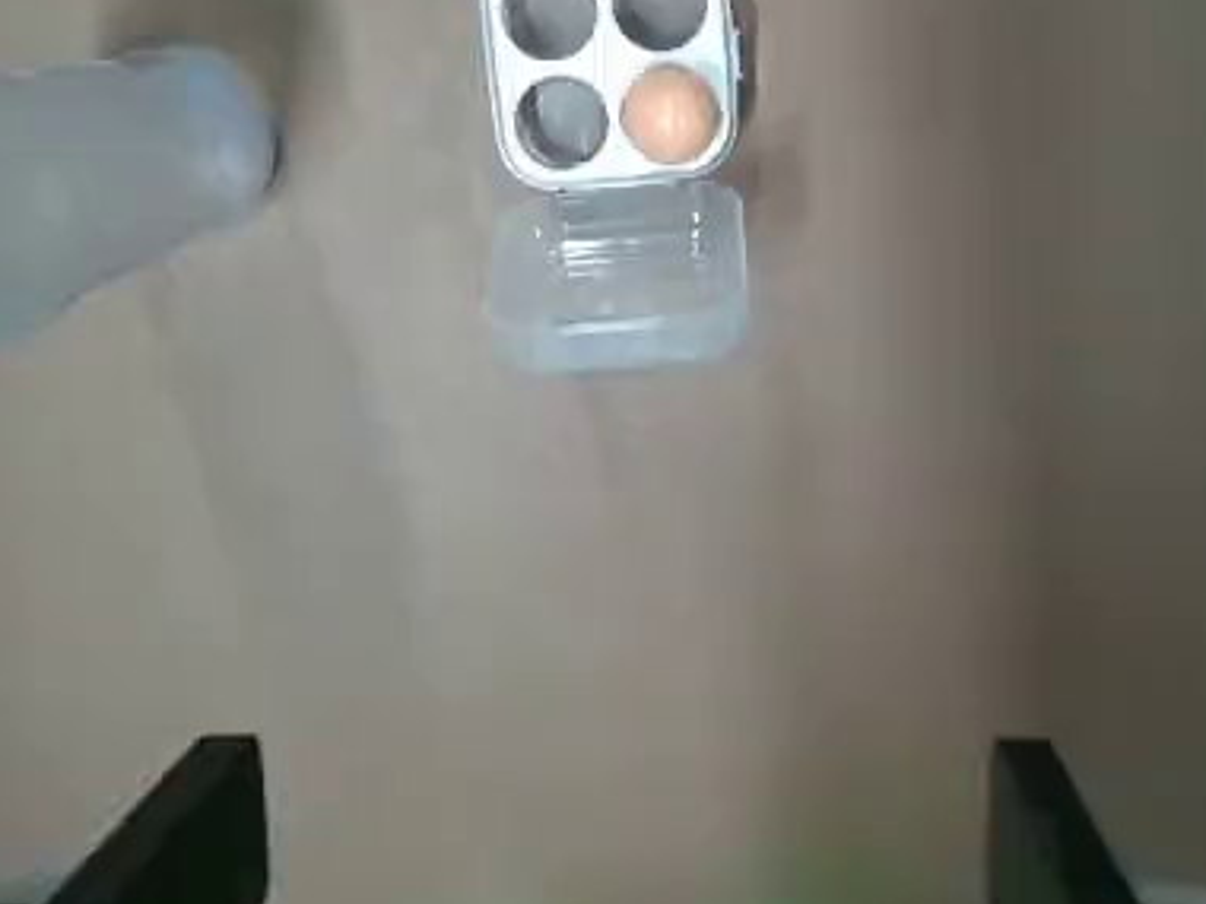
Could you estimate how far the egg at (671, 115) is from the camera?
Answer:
51.3 cm
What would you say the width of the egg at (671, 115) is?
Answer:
4.3 cm
